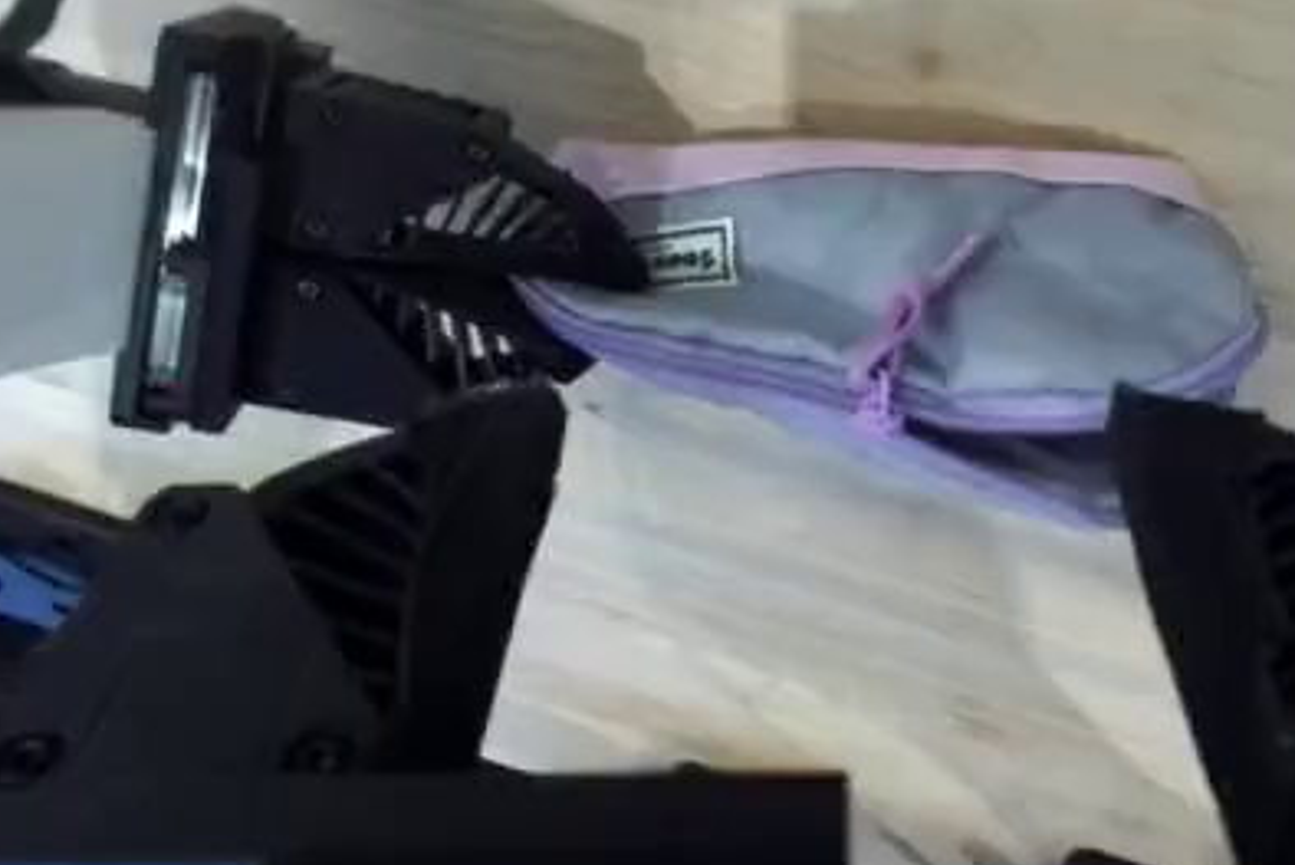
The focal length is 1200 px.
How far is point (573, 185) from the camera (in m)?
0.333
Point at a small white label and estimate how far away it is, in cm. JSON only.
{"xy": [688, 251], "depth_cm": 35.5}
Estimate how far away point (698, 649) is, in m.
0.495
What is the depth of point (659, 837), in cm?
9.8
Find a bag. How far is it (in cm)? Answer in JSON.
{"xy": [915, 297], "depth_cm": 32.2}
